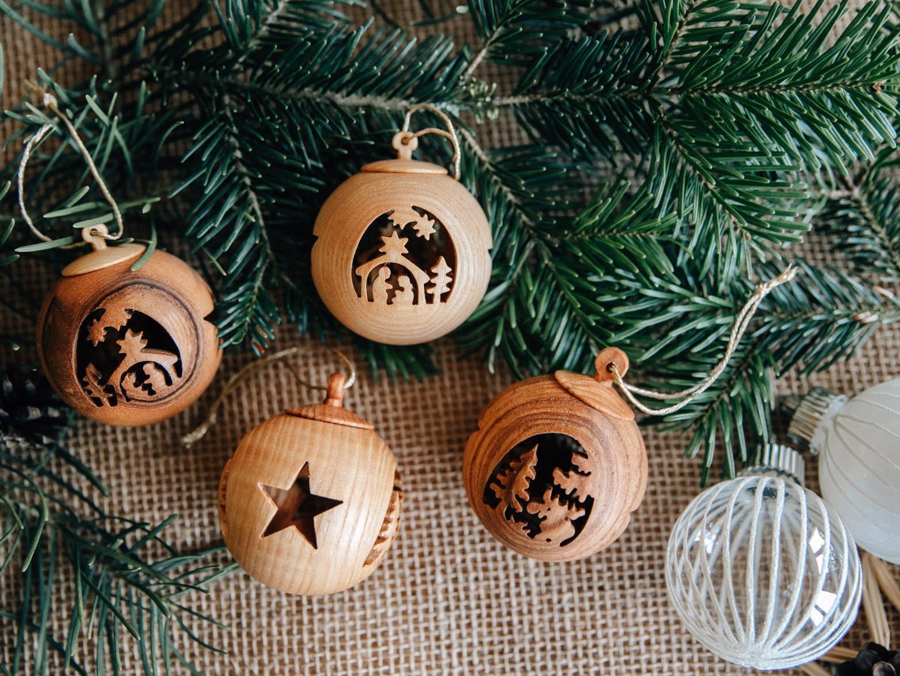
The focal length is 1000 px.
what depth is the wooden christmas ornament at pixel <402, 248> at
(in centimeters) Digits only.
32.5
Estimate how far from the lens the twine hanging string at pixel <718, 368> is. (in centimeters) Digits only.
34.6
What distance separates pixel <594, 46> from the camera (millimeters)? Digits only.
345
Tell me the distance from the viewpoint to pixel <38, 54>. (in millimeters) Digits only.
392
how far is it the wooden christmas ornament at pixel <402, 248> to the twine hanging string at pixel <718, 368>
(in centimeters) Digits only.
11.7
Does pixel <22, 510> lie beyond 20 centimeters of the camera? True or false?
true
